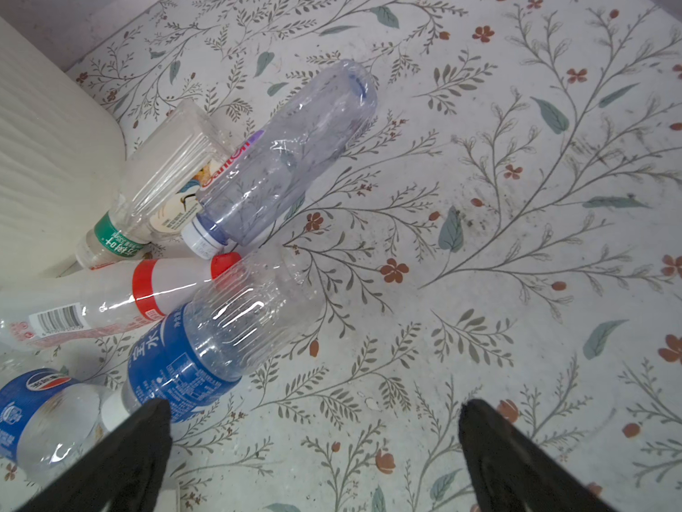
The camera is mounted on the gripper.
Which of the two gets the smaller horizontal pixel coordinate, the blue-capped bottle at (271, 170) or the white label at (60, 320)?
the white label

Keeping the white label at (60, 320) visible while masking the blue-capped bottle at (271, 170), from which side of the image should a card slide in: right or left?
right

